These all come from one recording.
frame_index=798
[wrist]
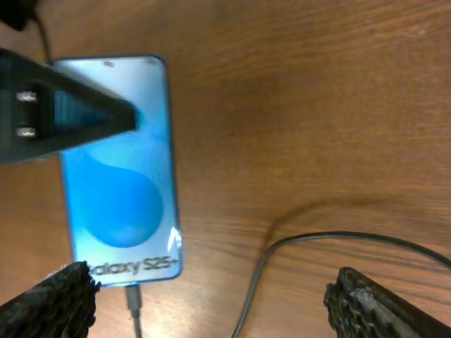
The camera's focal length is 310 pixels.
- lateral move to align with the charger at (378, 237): 4.4 inches right
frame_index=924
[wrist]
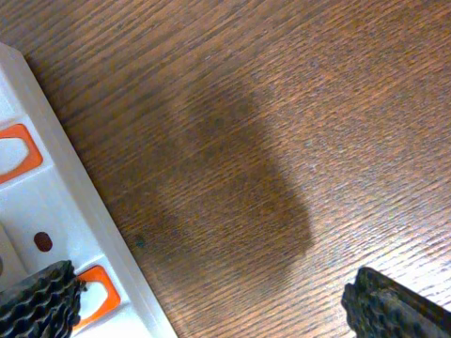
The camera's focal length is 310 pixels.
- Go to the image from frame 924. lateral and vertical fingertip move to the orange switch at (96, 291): 1.5 inches left / 0.3 inches down
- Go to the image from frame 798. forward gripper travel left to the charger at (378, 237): 3.9 inches
